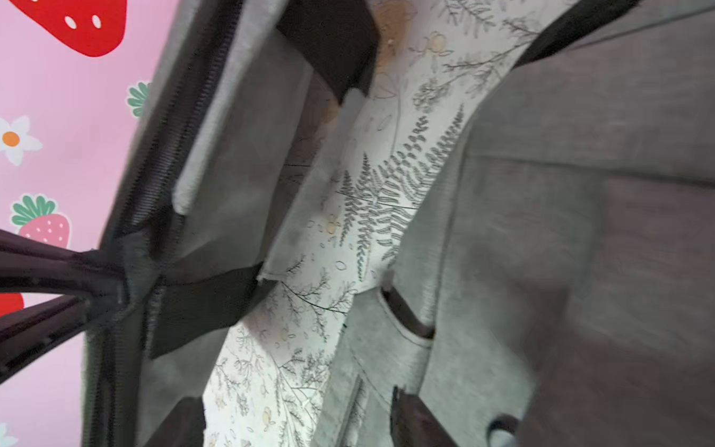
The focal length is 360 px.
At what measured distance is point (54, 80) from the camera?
0.422 meters

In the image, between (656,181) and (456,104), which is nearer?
(656,181)

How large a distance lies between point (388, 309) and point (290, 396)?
0.152 m

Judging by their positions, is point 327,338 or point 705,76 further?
point 327,338

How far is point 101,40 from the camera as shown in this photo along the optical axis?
0.451 metres

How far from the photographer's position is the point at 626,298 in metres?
0.092

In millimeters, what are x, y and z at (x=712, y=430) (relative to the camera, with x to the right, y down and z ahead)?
(64, 36, 79)

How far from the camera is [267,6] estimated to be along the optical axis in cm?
9.4

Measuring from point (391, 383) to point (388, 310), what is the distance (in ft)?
0.092

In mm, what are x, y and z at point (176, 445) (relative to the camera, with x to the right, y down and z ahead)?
(-38, 44, 71)

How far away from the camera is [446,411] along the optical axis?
129mm

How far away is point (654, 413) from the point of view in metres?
0.085

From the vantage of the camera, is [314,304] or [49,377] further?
[49,377]

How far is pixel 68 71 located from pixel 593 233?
60.0 cm

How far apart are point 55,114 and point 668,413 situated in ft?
2.032

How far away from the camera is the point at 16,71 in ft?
1.287

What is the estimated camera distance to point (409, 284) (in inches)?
6.23

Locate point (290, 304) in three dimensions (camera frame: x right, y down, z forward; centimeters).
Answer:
(-5.5, 6.0, 28.0)

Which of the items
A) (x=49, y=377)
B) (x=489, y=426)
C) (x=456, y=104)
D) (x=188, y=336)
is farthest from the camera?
(x=49, y=377)

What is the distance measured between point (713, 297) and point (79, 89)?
61.7 cm

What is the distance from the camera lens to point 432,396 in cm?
13.6

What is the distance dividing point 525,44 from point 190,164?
0.158 m

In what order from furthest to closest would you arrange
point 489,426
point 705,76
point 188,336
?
point 188,336, point 489,426, point 705,76
